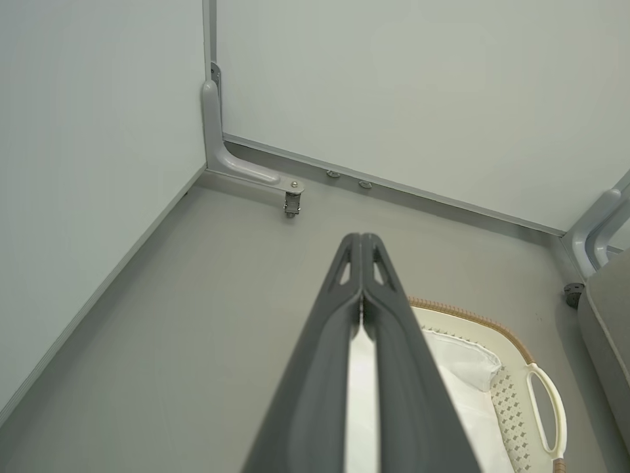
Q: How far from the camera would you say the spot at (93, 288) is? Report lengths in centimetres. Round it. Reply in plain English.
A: About 46 cm.
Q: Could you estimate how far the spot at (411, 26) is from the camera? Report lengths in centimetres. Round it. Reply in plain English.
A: Roughly 56 cm.
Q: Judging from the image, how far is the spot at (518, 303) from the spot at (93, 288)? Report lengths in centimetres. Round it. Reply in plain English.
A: That's roughly 81 cm.
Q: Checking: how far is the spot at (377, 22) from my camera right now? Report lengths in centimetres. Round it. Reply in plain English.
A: The depth is 57 cm.
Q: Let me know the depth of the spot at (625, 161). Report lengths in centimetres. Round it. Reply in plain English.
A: 64 cm from the camera.
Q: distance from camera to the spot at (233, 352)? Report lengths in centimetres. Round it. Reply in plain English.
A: 53 cm from the camera.
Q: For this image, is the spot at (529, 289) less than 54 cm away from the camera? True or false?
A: False
